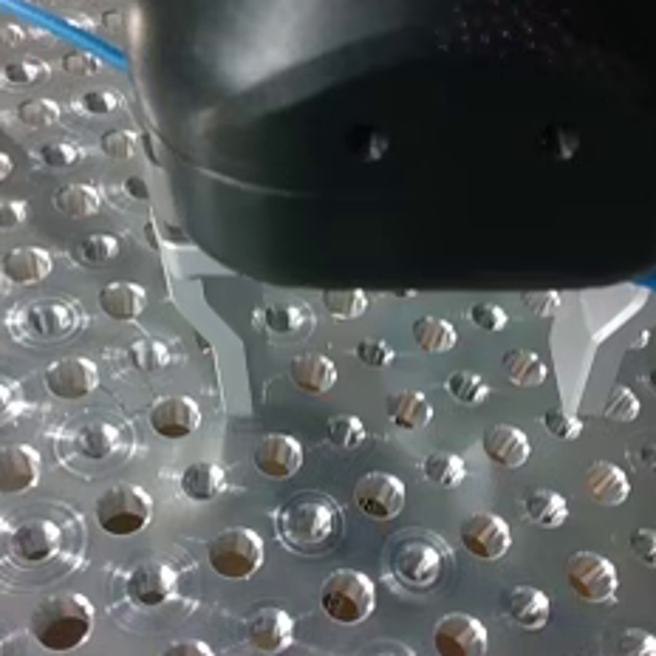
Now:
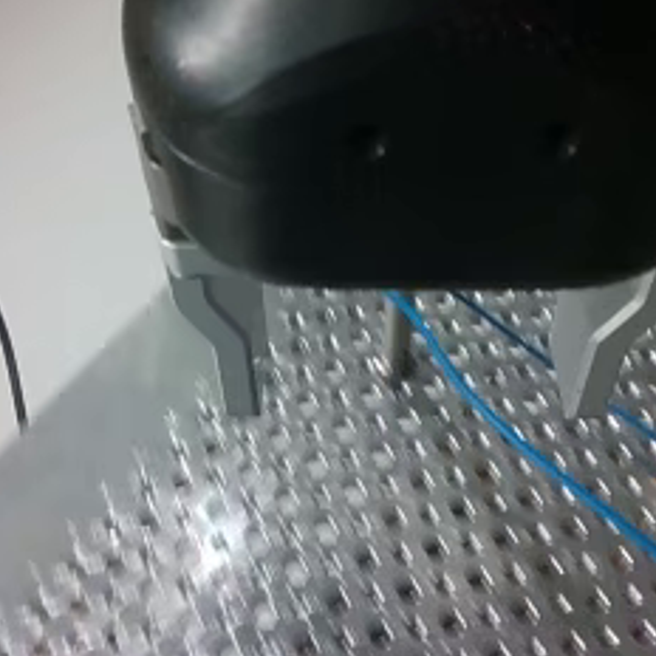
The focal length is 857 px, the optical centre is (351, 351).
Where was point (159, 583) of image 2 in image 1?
out of view
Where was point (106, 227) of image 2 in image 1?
out of view
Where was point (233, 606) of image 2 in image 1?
out of view
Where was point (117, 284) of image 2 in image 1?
out of view
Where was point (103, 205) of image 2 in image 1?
out of view
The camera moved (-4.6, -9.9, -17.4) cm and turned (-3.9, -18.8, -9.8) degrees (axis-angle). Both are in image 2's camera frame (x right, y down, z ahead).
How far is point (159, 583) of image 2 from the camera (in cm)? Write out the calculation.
Match in image 1: out of view, so can't triangulate
Depth: about 33.9 cm
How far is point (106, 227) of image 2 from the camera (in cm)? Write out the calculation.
Match in image 1: out of view, so can't triangulate
Depth: about 43.3 cm
